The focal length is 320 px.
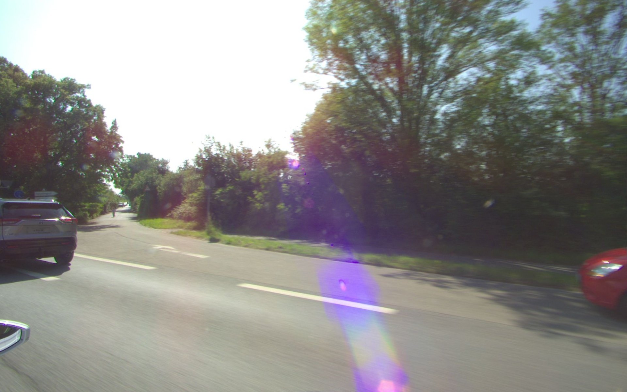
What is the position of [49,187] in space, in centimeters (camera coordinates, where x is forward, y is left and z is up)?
(2725, 2244, 114)

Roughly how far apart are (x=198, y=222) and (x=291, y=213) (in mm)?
9977

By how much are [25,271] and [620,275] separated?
1146cm

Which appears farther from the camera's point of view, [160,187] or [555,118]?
[160,187]

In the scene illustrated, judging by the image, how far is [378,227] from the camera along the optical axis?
14.0 metres

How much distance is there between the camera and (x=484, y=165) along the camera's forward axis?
14.7 meters

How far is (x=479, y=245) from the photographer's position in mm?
11253

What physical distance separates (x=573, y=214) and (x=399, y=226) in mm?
5757

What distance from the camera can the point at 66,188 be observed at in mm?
28831

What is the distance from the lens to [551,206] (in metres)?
11.2

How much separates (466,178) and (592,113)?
542 centimetres

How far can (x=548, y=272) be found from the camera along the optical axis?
7.96 metres

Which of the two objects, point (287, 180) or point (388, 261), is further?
point (287, 180)

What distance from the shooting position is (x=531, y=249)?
1107 cm

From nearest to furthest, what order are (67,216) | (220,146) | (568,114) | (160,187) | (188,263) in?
(67,216) → (188,263) → (568,114) → (220,146) → (160,187)

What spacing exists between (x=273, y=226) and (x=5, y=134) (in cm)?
2317

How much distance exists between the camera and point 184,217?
97.4ft

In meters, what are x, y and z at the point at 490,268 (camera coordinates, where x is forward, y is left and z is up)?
(7.76, -4.26, -1.55)

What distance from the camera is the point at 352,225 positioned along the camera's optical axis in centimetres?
1520

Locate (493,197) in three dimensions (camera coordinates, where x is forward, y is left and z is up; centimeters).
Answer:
(1234, -690, 16)

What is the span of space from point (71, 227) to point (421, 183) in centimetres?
1140

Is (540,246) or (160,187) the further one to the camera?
(160,187)

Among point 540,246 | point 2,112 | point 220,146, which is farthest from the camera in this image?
point 2,112
